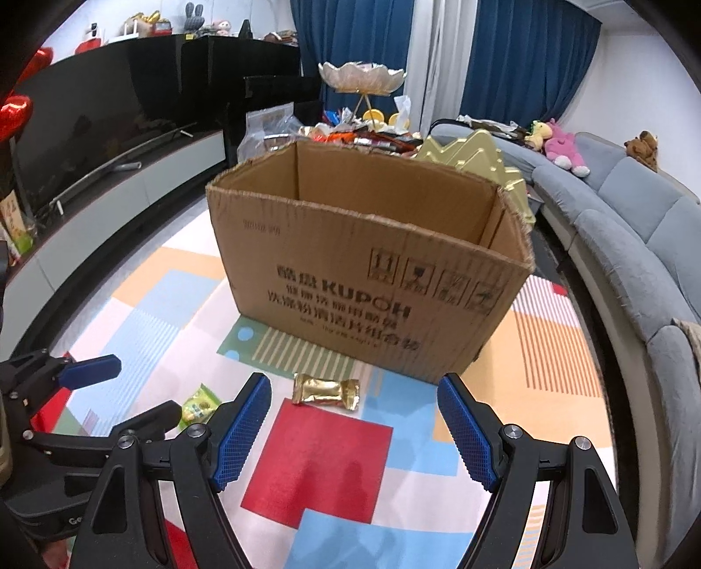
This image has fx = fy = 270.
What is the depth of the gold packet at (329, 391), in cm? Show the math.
Physical size ≈ 5.7 cm
Endpoints: (293, 388), (359, 395)
Apparent size = √((359 − 293)² + (395 − 388)²) = 66 px
Depth = focal length × physical size ÷ apparent size = 270 × 5.7 ÷ 66 = 23.3 cm
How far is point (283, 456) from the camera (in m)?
0.183
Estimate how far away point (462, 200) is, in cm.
24.9
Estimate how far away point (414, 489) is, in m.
0.170
